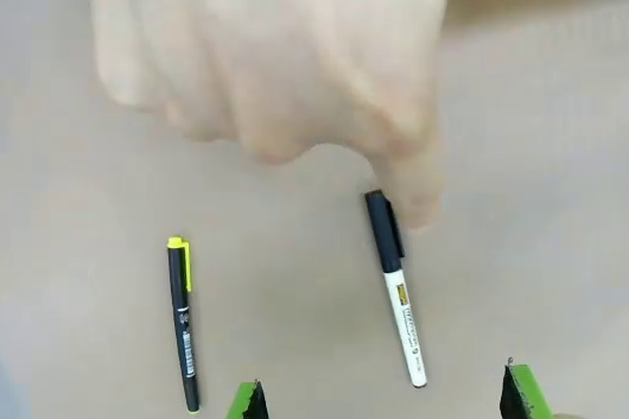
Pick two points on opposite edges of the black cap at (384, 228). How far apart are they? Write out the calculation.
Actual span ≈ 5.1 cm
Edges: (375, 190), (395, 269)
Span in pixels = √((395 − 375)² + (269 − 190)²) = 81 px
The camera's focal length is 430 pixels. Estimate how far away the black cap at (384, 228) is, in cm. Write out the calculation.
Distance = focal length × actual span / span in pixels = 430 × 5.1 / 81 = 27.1 cm
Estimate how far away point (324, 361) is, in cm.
29.4
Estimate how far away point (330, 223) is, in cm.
26.6
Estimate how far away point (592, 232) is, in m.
0.272
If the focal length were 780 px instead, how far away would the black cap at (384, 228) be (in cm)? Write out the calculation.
Distance = focal length × actual span / span in pixels = 780 × 5.1 / 81 = 49.1 cm
